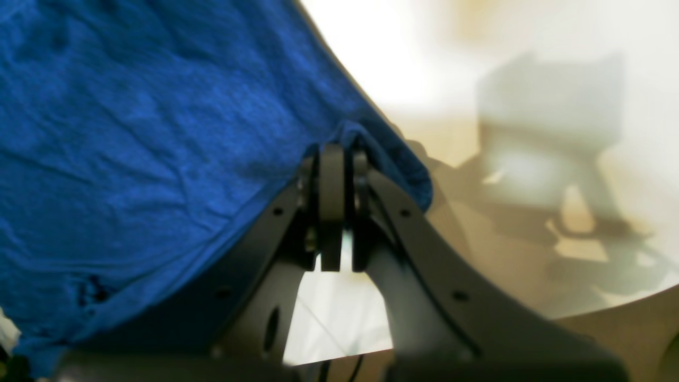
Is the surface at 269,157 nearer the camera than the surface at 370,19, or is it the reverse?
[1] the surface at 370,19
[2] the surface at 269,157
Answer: 1
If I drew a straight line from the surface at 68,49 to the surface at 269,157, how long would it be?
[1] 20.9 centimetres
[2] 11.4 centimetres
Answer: 2
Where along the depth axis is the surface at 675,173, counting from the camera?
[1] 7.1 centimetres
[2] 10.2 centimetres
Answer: 2
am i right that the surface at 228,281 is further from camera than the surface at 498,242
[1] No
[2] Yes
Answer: 1
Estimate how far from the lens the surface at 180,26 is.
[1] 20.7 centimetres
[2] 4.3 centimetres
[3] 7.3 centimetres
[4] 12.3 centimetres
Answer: 4
